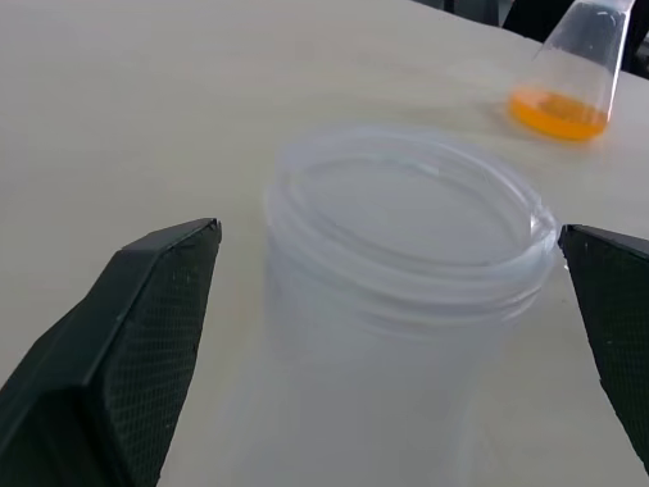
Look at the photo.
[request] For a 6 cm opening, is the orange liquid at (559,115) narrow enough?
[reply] yes
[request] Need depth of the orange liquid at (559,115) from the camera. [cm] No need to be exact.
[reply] Roughly 44 cm from the viewpoint.
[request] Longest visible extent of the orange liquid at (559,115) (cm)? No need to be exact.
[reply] My estimate is 9 cm.
